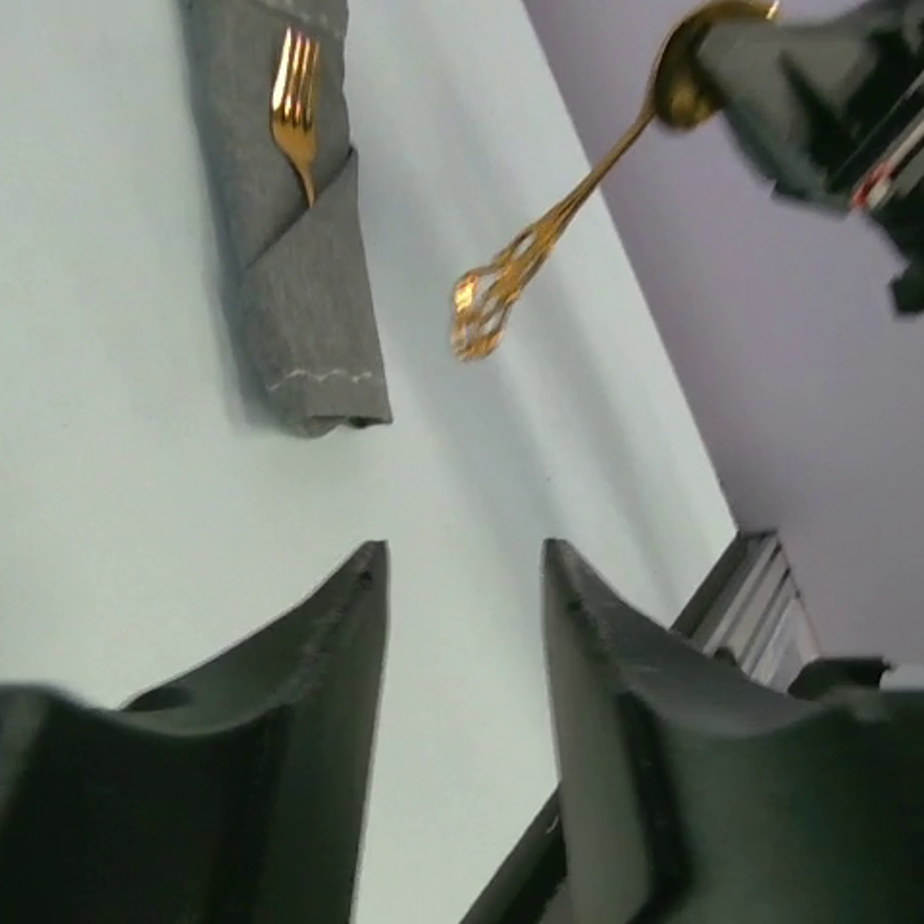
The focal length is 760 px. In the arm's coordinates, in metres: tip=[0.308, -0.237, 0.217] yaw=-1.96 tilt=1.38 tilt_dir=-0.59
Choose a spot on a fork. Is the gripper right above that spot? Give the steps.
Fork: at (297, 116)
Where the gripper would land: (84, 659)
Gap right in the image: about 0.047 m
Gap up in the image: about 0.293 m
Image right, in the arm's axes = (cos(yaw), sin(yaw)) = (cos(-1.96), sin(-1.96)) = (-0.379, -0.925)
Image up, in the arm's axes = (-sin(yaw), cos(yaw)) = (0.925, -0.379)
Move = gap right * image right + gap up * image up = 0.047 * (-0.379, -0.925) + 0.293 * (0.925, -0.379) = (0.253, -0.155) m
New position = tip + move = (0.308, -0.237) + (0.253, -0.155) = (0.561, -0.392) m
Length of the move = sqrt(0.253^2 + (-0.155)^2) = 0.297 m
Lined up (within 0.02 m)? 0.297 >= 0.02, so no
